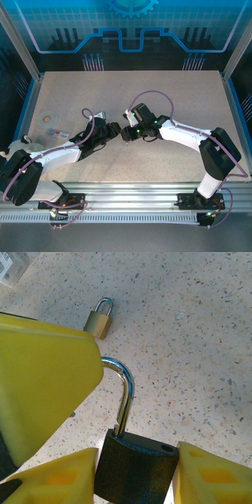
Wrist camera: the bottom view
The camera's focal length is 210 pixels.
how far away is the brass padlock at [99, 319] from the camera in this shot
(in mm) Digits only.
208
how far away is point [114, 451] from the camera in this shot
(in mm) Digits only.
84
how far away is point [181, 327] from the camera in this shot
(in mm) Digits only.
181
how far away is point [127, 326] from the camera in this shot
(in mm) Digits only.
205
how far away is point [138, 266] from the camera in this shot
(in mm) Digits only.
207
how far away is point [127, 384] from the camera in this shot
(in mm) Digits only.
84
